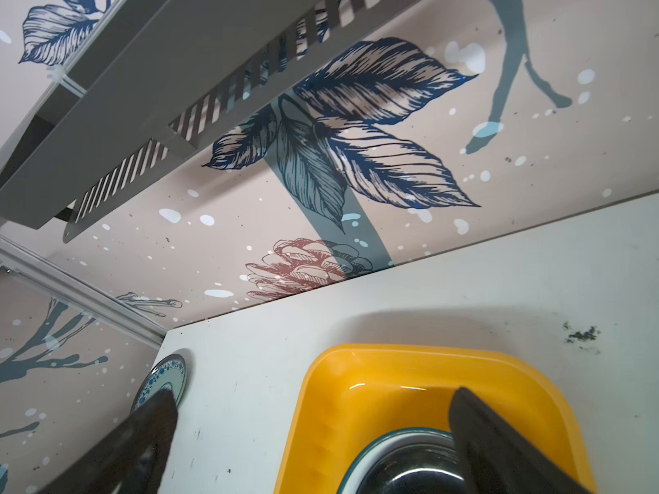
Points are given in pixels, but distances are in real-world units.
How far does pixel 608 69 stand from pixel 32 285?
934 millimetres

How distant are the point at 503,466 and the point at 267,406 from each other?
1.353 feet

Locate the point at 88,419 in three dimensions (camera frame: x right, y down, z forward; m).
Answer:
(-0.511, 0.340, 0.556)

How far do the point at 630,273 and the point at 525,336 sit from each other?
118mm

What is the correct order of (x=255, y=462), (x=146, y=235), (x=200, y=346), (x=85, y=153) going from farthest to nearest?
(x=200, y=346), (x=146, y=235), (x=255, y=462), (x=85, y=153)

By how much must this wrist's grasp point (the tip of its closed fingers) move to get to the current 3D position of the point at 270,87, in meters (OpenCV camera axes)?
(-0.028, -0.134, 0.058)

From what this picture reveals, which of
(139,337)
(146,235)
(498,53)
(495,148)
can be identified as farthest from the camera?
(139,337)

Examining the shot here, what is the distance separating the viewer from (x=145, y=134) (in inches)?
6.39

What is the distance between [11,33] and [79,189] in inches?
9.41

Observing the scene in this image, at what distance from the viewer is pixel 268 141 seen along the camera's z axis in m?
0.347

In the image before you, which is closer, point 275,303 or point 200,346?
point 275,303

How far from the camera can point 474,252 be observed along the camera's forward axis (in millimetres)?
407

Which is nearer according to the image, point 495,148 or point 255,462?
point 495,148

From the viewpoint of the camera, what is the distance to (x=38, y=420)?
49.2cm

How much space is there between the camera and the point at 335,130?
0.334m

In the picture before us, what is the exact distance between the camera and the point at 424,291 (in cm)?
41.0

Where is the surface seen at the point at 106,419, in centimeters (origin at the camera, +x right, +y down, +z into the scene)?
(-49.3, 35.5, 58.2)

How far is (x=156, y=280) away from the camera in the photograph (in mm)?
566

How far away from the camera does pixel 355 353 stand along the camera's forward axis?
0.328m

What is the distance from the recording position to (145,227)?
465 millimetres

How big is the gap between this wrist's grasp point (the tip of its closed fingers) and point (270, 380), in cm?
39.2

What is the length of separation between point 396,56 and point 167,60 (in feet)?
0.748

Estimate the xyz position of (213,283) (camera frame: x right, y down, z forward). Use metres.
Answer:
(-0.242, 0.071, 0.562)

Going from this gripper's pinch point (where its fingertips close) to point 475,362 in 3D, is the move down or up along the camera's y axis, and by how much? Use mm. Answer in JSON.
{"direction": "down", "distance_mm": 52}

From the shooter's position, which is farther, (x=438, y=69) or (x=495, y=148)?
(x=495, y=148)

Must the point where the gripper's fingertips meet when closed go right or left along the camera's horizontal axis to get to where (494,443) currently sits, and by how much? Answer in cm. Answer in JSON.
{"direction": "right", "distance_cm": 4.8}

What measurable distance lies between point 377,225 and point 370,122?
0.151 meters
